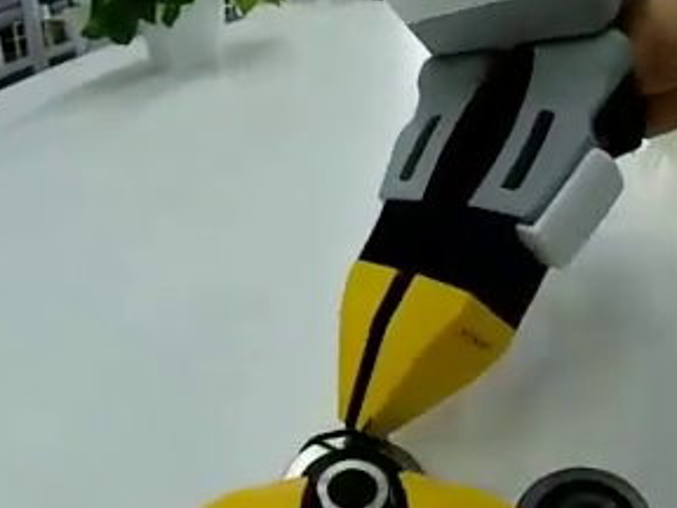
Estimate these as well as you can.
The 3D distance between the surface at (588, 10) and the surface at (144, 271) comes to 23.8 centimetres.
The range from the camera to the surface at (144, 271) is 25.6 centimetres.
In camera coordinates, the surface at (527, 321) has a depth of 20.1 centimetres.
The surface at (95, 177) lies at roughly 38.2 centimetres from the camera.
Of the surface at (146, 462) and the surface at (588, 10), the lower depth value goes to the surface at (588, 10).
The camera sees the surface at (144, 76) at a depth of 74.2 centimetres.
